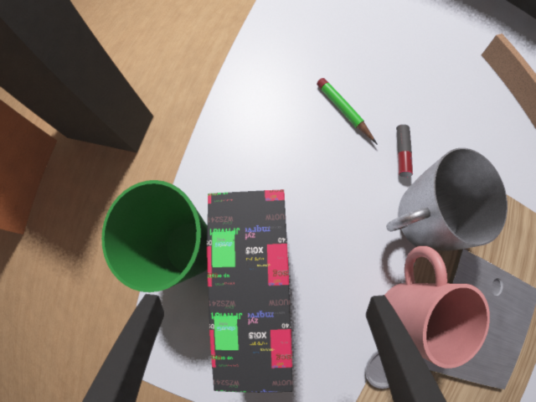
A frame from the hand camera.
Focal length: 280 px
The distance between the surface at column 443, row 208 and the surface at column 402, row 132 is 10.6 centimeters.
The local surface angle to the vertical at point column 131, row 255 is 7 degrees.
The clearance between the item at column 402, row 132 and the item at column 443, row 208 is 1.0 centimeters.
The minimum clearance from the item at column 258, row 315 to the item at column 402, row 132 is 14.8 centimeters.
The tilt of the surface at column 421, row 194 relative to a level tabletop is 89 degrees.
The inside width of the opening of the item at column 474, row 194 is 9.1 centimeters.
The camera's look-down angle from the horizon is 75 degrees.
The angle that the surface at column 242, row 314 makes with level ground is 0 degrees.
